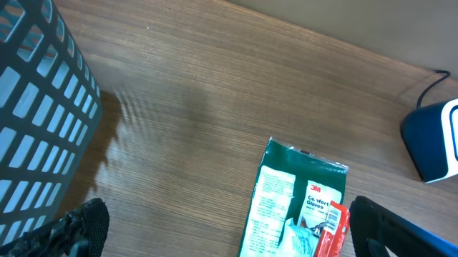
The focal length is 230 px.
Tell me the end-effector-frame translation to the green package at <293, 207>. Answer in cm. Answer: right by 9.2cm, down by 17.3cm and forward by 17.6cm
